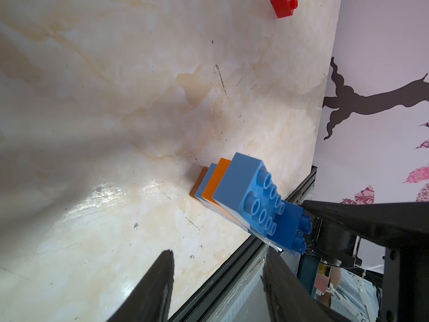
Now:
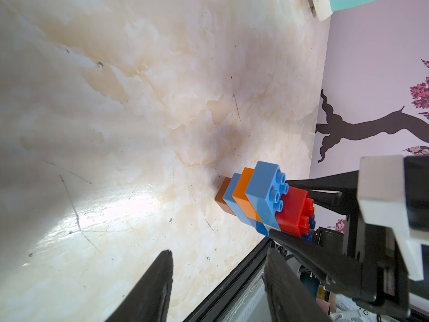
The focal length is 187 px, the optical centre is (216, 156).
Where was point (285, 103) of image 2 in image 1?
[286, 74]
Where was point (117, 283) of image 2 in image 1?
[64, 307]
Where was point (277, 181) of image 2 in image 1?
moved
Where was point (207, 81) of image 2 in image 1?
[176, 48]
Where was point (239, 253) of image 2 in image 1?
[231, 244]
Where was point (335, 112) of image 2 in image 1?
[346, 83]
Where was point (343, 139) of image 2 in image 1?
[353, 114]
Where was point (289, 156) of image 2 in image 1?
[291, 135]
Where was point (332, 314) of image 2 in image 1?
[331, 289]
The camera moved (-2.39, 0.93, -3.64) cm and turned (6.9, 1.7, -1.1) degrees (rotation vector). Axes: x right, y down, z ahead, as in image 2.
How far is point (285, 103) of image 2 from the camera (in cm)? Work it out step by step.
Match in image 1: (286, 74)
Lens distortion: small, but non-square pixels can throw off triangulation
Estimated depth ≈ 35.7 cm
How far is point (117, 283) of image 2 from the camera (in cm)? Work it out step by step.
Match in image 1: (64, 307)
Lens distortion: small, but non-square pixels can throw off triangulation
Estimated depth ≈ 13.3 cm
